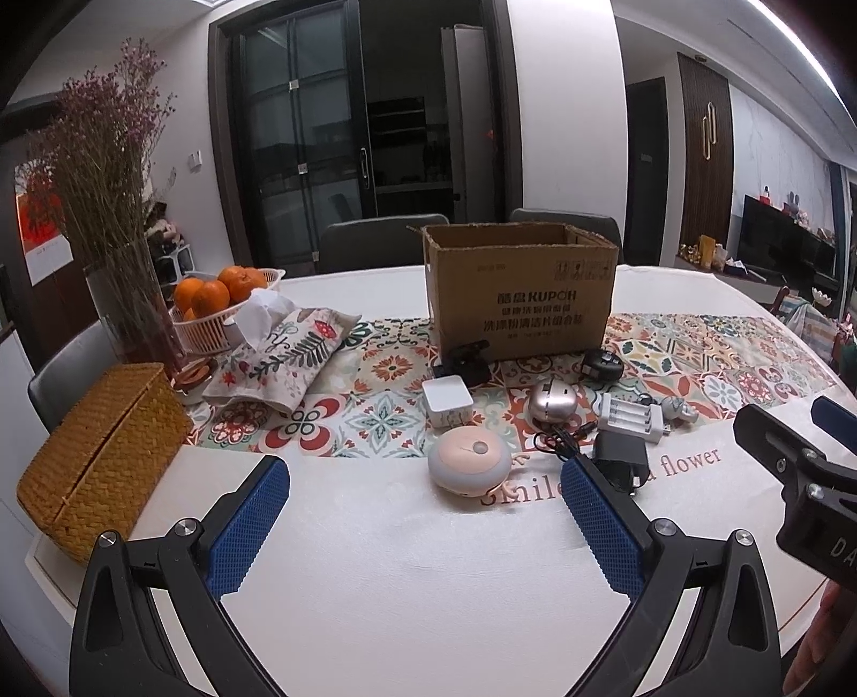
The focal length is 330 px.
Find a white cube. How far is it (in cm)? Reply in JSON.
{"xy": [445, 401], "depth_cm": 32.4}
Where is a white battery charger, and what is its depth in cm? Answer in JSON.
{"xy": [629, 416], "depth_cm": 29.8}
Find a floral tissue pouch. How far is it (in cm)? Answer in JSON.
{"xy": [283, 353], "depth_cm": 35.7}
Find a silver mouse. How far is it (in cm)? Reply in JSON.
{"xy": [553, 400], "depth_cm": 30.2}
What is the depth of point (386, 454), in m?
0.301
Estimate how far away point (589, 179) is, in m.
1.277
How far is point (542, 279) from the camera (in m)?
0.345
